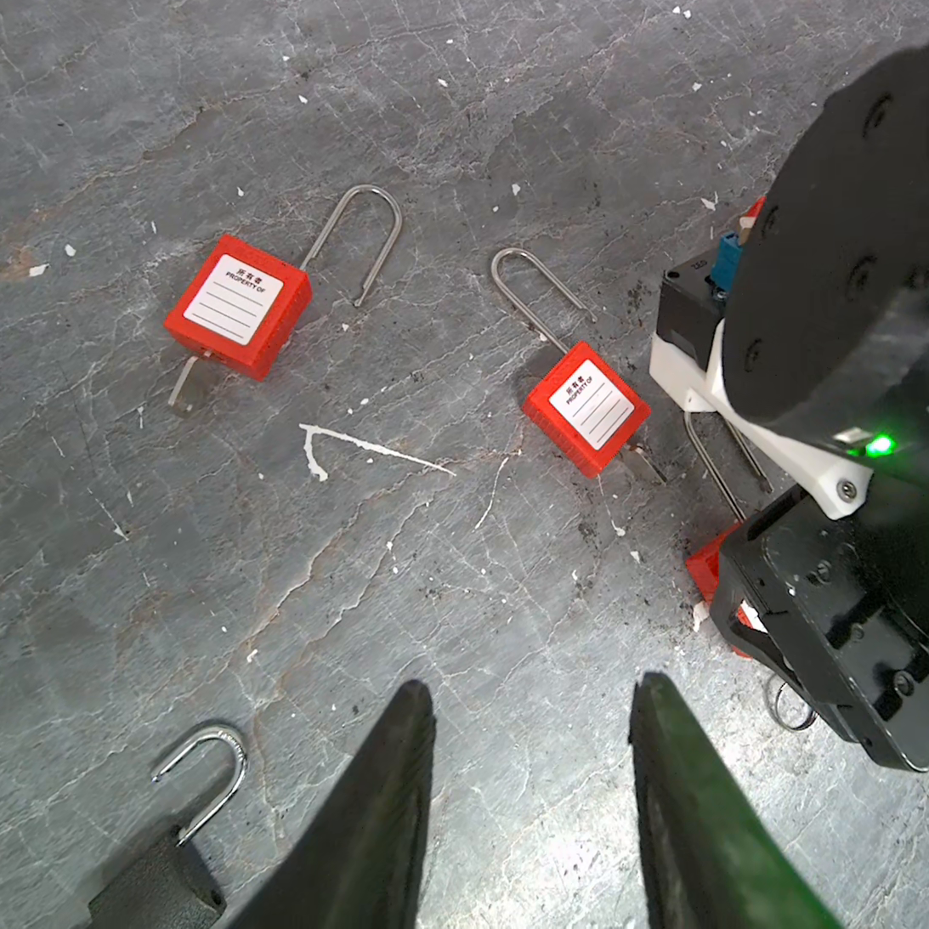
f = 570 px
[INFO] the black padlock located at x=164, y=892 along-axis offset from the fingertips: 4.1 cm
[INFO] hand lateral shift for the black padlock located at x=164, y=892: 12.2 cm to the left
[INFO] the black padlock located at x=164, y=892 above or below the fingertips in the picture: below
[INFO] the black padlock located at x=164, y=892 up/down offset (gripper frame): 13.7 cm down
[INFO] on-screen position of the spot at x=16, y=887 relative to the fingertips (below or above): below
